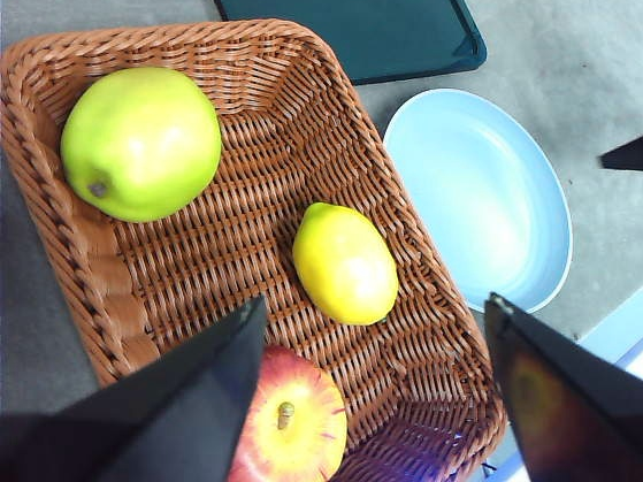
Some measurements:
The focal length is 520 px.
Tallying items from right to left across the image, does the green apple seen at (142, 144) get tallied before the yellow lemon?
no
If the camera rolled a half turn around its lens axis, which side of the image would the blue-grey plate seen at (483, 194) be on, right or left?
left
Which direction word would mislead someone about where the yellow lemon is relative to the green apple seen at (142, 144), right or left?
left
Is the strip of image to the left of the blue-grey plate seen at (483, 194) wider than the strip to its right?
yes
